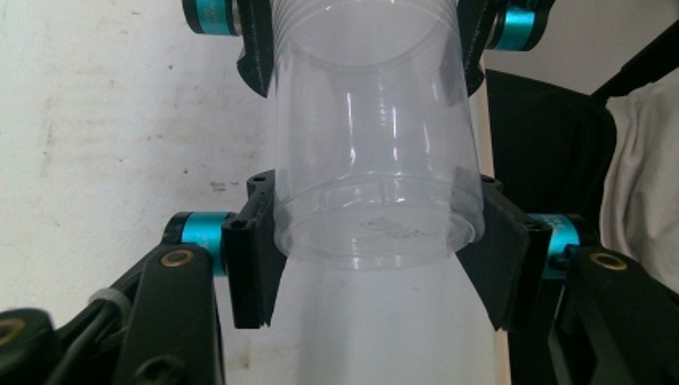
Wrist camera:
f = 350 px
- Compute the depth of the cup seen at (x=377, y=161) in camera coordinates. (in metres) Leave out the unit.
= 0.078
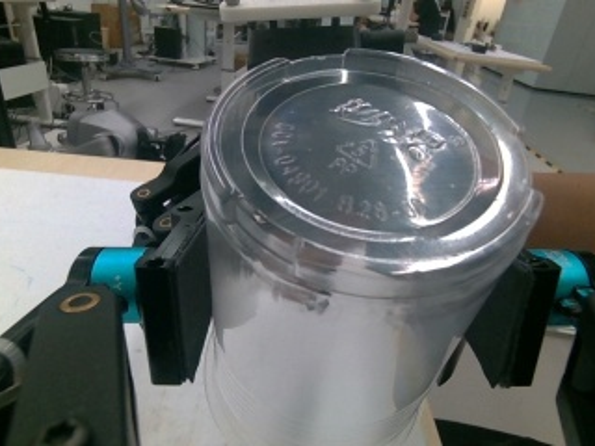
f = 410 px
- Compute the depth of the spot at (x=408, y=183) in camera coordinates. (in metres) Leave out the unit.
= 0.076
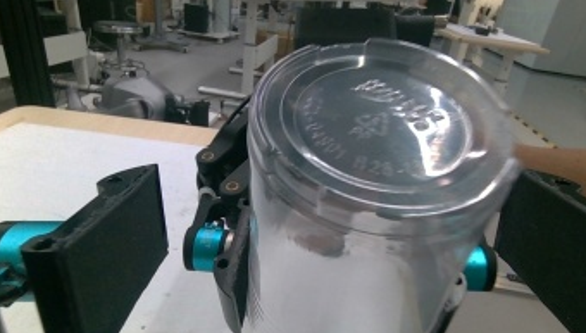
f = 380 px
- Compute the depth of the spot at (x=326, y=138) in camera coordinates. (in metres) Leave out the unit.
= 0.092
